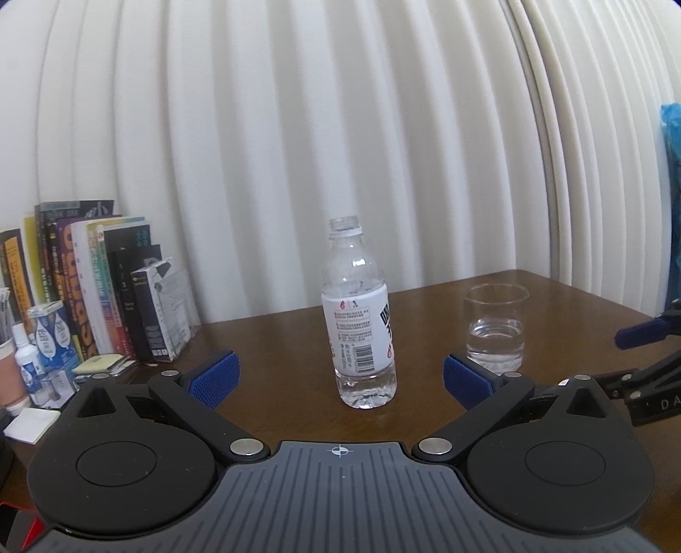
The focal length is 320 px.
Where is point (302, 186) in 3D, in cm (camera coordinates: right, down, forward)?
(-8.0, -19.9, 63.3)

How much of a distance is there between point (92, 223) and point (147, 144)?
0.253 m

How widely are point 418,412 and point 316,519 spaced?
0.855 feet

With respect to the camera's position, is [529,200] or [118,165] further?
[529,200]

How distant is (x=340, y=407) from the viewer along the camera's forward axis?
0.305 metres

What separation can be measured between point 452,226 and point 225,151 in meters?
0.513

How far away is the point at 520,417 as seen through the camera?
77 millimetres

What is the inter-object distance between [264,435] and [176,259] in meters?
0.470

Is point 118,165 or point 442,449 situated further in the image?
point 118,165

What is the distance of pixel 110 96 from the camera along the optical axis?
0.497 m

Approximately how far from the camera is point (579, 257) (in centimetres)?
67.1

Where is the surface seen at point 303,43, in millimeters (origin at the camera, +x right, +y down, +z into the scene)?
(-83, -520, 548)

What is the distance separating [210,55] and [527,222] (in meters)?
0.856

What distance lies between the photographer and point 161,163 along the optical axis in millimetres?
560

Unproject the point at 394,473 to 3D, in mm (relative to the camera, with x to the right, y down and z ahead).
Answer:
(10, 37, 54)

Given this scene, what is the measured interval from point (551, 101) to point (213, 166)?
82.5 centimetres

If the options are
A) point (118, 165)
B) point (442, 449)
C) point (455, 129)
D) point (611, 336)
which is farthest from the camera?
point (455, 129)

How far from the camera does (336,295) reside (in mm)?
269

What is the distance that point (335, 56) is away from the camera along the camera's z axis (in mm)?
576

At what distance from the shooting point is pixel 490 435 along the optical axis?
0.204 feet

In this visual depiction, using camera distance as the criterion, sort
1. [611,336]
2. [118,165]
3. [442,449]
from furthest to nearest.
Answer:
[118,165] → [611,336] → [442,449]

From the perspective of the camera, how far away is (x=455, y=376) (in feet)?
0.400

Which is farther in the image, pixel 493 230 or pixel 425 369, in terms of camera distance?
pixel 493 230
